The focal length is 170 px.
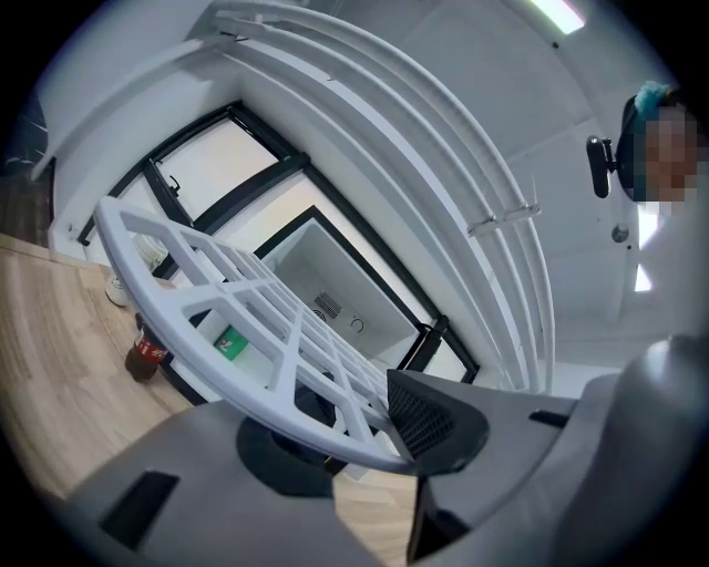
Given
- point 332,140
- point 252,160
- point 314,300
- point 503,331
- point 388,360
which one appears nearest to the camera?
point 388,360

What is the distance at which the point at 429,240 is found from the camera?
3.172ft

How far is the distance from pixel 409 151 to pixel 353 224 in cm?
58.1

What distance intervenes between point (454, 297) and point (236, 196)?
5.020 ft

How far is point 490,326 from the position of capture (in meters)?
1.216

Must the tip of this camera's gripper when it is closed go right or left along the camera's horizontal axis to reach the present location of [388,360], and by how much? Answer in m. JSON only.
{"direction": "right", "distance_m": 0.070}

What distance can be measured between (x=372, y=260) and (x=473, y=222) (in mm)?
686

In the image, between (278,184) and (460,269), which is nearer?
(278,184)

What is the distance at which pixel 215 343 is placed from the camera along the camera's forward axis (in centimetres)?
34.8

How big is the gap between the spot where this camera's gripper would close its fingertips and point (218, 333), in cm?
43.4

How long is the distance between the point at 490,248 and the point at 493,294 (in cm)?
43.8

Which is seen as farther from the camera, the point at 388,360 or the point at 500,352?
the point at 500,352

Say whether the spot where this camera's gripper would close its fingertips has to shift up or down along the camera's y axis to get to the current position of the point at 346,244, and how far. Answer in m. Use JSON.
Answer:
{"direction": "up", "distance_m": 0.141}

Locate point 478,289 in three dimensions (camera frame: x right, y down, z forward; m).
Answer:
(0.947, 0.030, 1.139)

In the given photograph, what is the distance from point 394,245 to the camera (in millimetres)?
1111

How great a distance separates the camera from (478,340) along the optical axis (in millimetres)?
1231

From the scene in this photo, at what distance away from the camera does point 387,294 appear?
1.215 ft

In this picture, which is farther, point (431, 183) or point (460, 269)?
point (460, 269)

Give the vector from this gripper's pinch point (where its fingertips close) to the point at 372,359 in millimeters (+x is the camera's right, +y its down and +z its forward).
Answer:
(35, 150, 327)

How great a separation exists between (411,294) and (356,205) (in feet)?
2.571

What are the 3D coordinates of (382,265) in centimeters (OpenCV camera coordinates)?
(18.7, -15.0, 119.8)

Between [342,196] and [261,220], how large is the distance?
557 mm

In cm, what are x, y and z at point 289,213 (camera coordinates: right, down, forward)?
(-42.9, -46.4, 97.0)

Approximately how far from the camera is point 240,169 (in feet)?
2.697

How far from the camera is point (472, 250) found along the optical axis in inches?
37.83

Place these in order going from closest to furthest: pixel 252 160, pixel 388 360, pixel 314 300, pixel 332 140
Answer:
pixel 388 360, pixel 314 300, pixel 332 140, pixel 252 160

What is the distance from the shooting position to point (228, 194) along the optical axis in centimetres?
75.0
